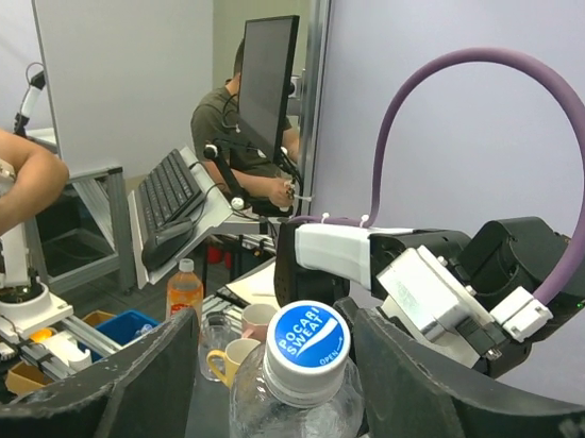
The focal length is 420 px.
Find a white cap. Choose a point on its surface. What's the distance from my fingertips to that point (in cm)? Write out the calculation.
Where the fingertips would meet: pixel (272, 314), depth ~ 14.9 cm
White cap: pixel (307, 337), depth ~ 14.4 cm
Ahead = object depth - fingertip depth = 14.4 - 14.9 = -0.5 cm
Right of the fingertips ~ 1.2 cm
Down from the fingertips ~ 0.8 cm
Straight-line distance = sqrt(ahead**2 + right**2 + down**2) = sqrt((-0.5)**2 + 1.2**2 + 0.8**2) = 1.5 cm
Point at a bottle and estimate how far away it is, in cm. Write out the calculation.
Location: (184, 286)
Edge pixels: (167, 290), (202, 292)
Apparent size = sqrt((202 - 167)**2 + (292 - 290)**2) = 35 px
Real size ~ 7.5 cm
Distance = focal length * real size / apparent size = 420 * 7.5 / 35 = 90.0 cm
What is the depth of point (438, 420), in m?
0.068
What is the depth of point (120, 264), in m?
2.502
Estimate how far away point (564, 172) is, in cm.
57.4
